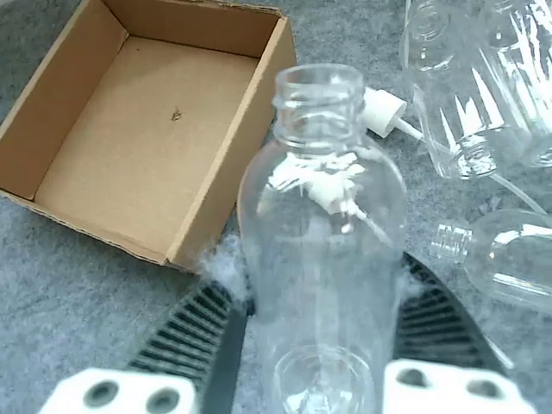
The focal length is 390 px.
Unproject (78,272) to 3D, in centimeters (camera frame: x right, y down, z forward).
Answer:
(-12.2, 4.1, 24.3)

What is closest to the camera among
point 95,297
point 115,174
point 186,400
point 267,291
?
point 186,400

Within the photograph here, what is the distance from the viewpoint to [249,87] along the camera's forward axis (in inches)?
8.24

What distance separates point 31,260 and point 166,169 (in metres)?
0.106

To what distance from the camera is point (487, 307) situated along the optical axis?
0.185 m

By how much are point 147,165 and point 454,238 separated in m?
0.190

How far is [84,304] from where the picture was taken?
234mm

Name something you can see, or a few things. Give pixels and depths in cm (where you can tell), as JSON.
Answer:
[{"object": "box", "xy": [219, 164], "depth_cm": 19.7}, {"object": "capless bottle", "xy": [322, 224]}]

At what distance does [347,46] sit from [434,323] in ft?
0.682

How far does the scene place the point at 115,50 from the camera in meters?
0.294

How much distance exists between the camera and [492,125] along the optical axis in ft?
0.701

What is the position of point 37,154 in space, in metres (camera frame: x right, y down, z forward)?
(-0.160, -0.035, 0.262)

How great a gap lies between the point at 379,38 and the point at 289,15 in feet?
0.221

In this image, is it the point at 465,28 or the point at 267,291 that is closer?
the point at 267,291

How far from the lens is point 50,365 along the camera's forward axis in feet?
0.742

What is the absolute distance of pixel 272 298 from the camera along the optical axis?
11.8cm

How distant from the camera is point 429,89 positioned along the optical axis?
0.230 m

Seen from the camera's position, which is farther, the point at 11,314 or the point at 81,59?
the point at 81,59
